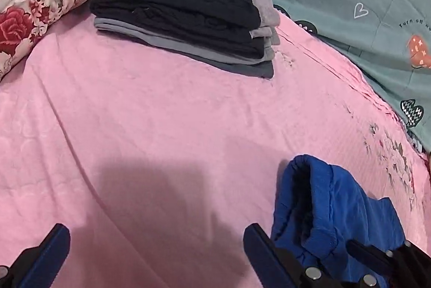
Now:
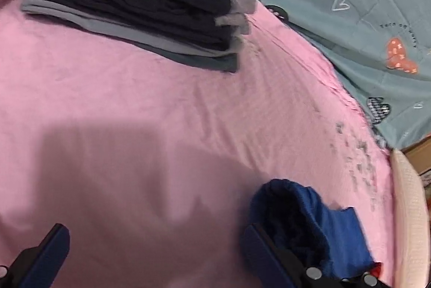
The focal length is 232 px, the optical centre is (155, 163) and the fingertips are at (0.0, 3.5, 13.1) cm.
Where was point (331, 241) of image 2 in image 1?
[366, 223]
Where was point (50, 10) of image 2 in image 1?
[120, 27]
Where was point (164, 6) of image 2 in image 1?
[208, 23]
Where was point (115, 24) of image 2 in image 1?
[172, 40]
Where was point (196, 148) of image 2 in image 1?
[241, 132]
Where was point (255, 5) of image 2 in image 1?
[281, 18]
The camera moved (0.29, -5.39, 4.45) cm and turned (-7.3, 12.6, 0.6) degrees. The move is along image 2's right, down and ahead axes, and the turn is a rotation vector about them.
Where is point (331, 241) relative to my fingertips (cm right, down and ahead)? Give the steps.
Same point in image 1: (366, 223)
Lens distortion: too large to triangulate
Depth ≈ 19.5 cm
Right of the camera ≈ 20.0 cm
Down from the camera ≈ 8.8 cm
Offset = (right, down, depth) − fingertips = (20.0, 8.8, 19.5) − (0.0, 3.5, 13.1) = (20.0, 5.3, 6.4) cm
Between the fingers? no
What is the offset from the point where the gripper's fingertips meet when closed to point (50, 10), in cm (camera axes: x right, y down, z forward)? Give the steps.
Same point in image 1: (120, 27)
Lens distortion: too large to triangulate
Depth ≈ 17.7 cm
Right of the camera ≈ -10.5 cm
Down from the camera ≈ -15.3 cm
Offset = (right, down, depth) − fingertips = (-10.5, -15.3, 17.7) − (0.0, 3.5, 13.1) = (-10.5, -18.8, 4.6) cm
Between the fingers? no
